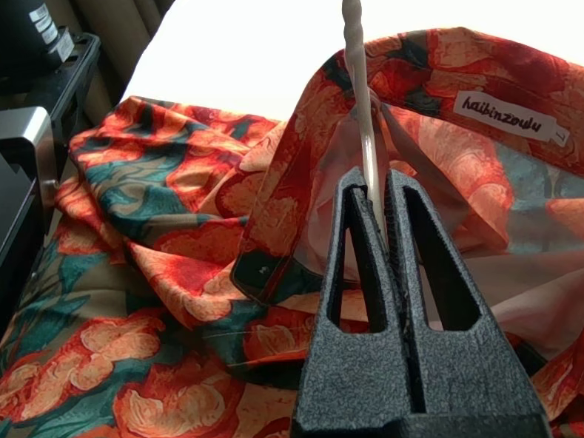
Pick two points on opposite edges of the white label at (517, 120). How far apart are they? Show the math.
Physical size ≈ 5.3 cm
Endpoints: (456, 99), (567, 137)
Size in pixels = √((567 − 456)² + (137 − 99)²) = 117 px
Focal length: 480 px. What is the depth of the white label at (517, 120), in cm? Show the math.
Distance from the camera = focal length × physical size / size in pixels = 480 × 5.3 / 117 = 21.7 cm
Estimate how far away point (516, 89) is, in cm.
21.3
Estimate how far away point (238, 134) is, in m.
0.408
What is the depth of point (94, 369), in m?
0.253
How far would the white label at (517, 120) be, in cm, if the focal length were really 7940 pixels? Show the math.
Distance from the camera = focal length × physical size / size in pixels = 7940 × 5.3 / 117 = 359.7 cm
